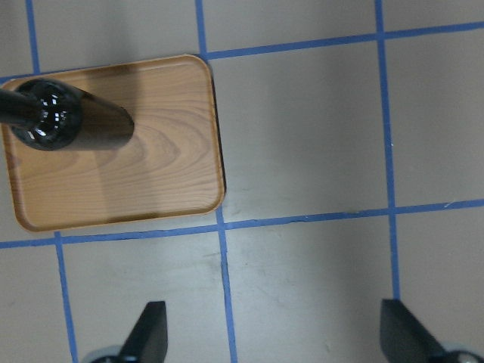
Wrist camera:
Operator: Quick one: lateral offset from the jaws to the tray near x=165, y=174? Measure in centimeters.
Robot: Roughly 12.5cm to the left.
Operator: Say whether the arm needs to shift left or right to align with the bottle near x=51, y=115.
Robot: Left, that's it.
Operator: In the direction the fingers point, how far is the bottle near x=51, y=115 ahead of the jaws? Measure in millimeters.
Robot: 172mm or so.
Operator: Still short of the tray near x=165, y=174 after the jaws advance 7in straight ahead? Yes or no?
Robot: yes
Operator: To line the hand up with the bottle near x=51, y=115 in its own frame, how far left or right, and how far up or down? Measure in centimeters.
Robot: Go 19.0cm to the left and 10.2cm up.
